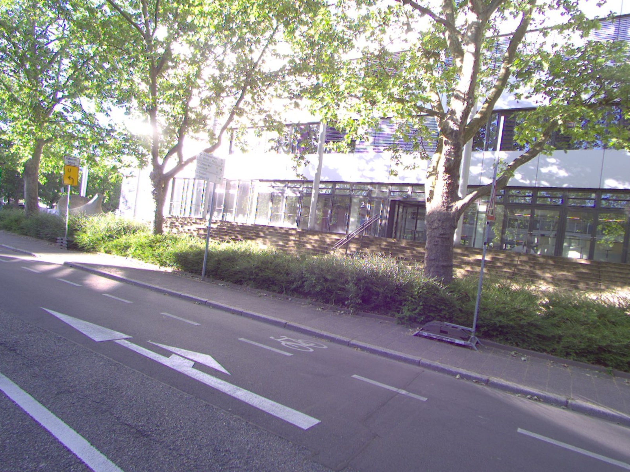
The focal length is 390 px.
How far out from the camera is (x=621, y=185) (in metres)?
16.7

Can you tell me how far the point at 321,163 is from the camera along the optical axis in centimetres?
2054

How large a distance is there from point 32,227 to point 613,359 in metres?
20.8

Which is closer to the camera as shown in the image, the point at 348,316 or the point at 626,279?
the point at 348,316

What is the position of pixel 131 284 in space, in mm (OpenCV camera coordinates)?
(-4773, 1230, 10120)

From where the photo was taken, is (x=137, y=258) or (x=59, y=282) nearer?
(x=59, y=282)

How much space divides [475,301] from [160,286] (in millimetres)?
7440

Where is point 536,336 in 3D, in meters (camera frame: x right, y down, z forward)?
(4.11, 1.79, 7.10)

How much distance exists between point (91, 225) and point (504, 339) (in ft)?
47.8

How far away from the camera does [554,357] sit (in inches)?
264

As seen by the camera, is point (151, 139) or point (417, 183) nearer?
point (151, 139)

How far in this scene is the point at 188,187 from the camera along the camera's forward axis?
32.8m

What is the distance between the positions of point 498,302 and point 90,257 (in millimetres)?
13024

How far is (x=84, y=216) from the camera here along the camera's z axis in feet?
59.0

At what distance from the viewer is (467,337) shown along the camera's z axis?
274 inches

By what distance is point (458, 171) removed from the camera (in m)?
8.67

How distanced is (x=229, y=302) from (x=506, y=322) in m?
5.72

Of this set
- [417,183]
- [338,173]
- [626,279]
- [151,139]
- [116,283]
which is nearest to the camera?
[116,283]

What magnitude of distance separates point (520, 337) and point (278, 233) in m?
14.7

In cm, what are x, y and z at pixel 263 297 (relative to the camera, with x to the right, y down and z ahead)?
(-130, 150, 978)

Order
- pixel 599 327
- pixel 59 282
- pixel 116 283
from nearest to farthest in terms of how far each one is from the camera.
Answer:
pixel 599 327
pixel 59 282
pixel 116 283

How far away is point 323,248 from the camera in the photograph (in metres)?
17.8

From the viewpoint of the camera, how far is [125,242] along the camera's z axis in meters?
13.9
